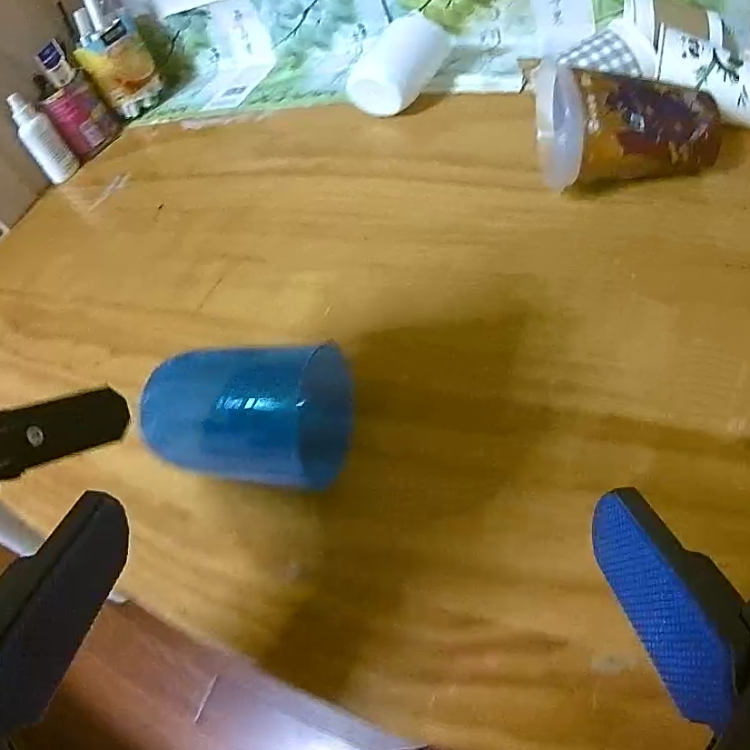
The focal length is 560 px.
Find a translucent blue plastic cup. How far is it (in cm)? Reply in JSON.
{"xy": [255, 414], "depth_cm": 24.9}
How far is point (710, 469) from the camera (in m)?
0.223
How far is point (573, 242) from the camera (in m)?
0.326
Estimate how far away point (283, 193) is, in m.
0.445
